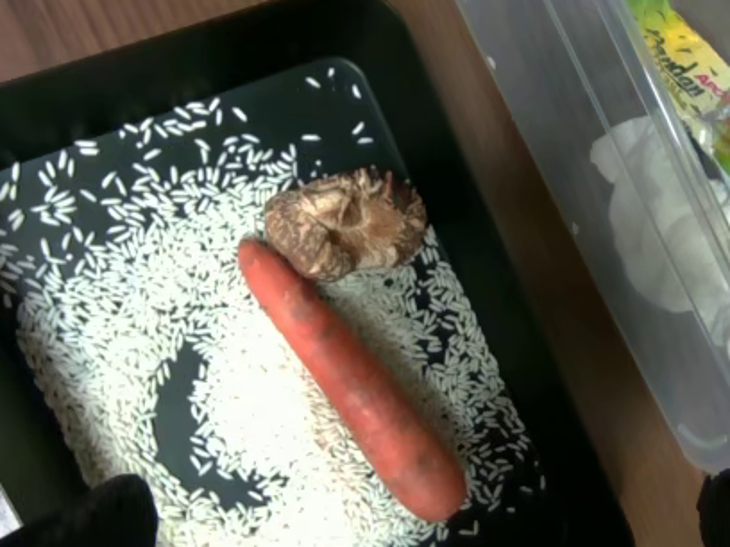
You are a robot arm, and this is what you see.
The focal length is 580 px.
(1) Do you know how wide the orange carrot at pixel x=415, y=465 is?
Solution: 2.3 cm.
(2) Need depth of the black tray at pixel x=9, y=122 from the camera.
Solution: 19.5 cm.
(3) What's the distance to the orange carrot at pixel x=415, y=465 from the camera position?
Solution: 22.4 cm.
